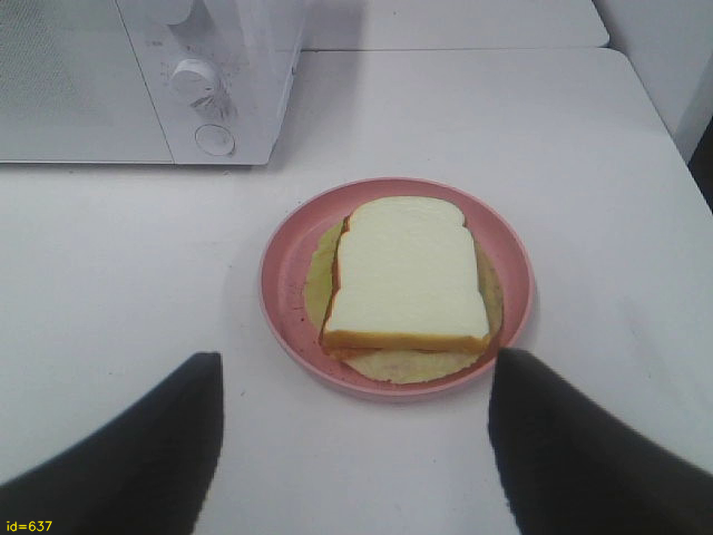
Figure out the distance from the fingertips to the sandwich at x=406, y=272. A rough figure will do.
280 millimetres
